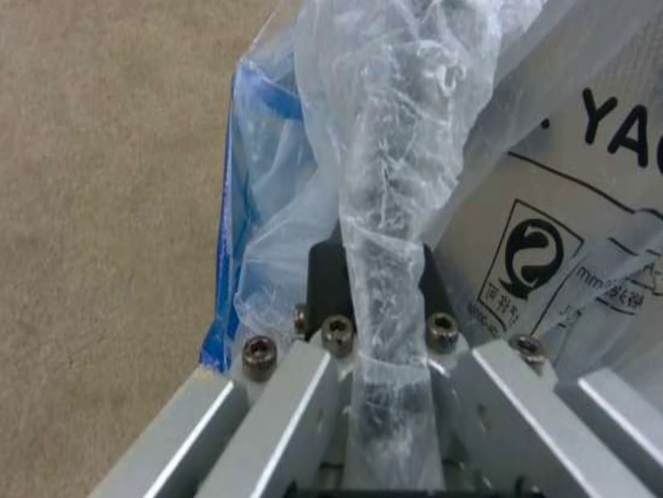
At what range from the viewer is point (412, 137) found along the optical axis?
10.3cm

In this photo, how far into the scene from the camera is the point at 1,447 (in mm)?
330

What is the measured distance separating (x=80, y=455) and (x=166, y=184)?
21.1cm

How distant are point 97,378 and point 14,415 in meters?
0.068

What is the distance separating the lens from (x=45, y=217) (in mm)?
381

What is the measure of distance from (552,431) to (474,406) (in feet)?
0.067

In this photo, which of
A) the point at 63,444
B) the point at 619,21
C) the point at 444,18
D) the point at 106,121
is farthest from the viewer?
the point at 106,121

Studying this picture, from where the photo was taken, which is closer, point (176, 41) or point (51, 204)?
point (51, 204)

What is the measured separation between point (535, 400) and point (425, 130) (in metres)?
0.056

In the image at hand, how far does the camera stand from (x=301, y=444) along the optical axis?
76mm

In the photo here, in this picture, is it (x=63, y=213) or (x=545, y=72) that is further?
(x=63, y=213)

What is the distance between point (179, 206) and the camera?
42.1 centimetres

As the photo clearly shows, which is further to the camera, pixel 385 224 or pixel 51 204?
pixel 51 204

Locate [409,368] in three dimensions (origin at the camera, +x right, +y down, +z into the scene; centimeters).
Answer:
(1.9, 2.2, 9.5)

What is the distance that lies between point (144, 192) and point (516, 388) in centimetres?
41.4

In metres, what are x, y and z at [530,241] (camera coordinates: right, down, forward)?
(0.111, -0.003, 0.217)

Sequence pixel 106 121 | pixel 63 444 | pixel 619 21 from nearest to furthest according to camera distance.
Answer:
pixel 619 21, pixel 63 444, pixel 106 121

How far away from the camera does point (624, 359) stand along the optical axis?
0.665 feet

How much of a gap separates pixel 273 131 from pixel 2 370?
35.0 centimetres

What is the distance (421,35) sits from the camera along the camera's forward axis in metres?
0.102

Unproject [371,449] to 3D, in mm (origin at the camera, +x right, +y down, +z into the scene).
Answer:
(9, 35, 92)

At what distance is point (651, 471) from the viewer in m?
0.065

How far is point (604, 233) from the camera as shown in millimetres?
197
